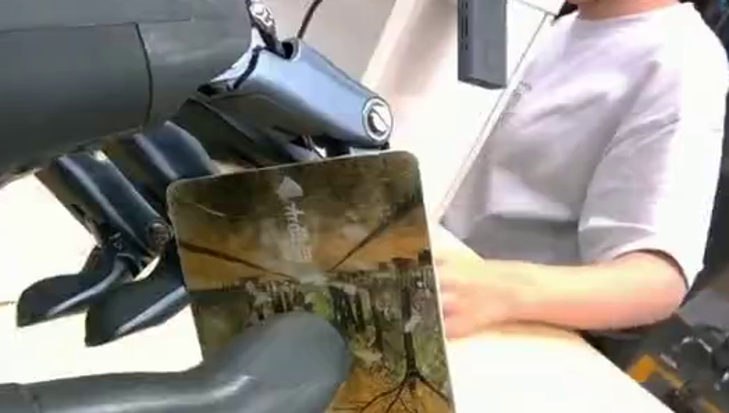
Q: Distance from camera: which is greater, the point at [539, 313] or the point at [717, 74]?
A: the point at [717, 74]
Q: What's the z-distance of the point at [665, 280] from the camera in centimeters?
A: 54.3 centimeters
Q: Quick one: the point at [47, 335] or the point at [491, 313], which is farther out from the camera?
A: the point at [491, 313]
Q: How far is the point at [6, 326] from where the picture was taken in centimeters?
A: 27.8 centimeters
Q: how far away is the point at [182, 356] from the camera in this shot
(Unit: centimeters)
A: 31.7 centimeters
